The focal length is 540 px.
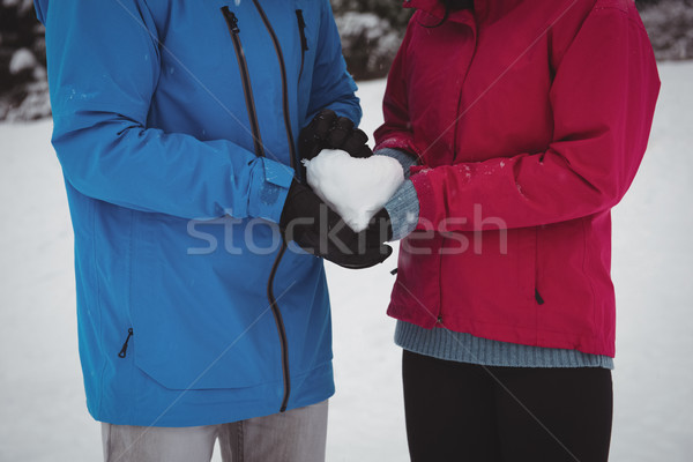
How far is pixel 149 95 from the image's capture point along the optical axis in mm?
1300

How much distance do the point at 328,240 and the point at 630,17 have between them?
2.92ft

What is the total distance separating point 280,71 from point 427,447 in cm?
118

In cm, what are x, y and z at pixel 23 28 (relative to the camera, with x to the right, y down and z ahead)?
(-623, -391, 1034)

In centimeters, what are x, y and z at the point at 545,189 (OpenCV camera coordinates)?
(49, -10, 133)

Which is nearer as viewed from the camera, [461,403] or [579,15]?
[579,15]

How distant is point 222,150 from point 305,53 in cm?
48

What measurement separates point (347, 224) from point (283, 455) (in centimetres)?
71

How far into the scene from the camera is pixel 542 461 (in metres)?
1.41

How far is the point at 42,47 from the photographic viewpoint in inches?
412

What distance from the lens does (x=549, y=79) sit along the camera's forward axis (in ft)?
4.44

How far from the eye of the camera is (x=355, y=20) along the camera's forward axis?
9383 millimetres

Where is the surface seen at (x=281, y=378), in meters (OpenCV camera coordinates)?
(-0.18, 0.41, 1.48)

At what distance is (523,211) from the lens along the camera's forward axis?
4.43 ft

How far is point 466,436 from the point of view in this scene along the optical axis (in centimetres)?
157

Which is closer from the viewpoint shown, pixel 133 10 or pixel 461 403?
pixel 133 10

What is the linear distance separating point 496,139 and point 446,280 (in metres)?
0.41

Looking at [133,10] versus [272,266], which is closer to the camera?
[133,10]

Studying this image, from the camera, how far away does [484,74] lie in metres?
1.43

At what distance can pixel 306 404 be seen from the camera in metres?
1.55

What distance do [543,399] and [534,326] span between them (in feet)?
0.63
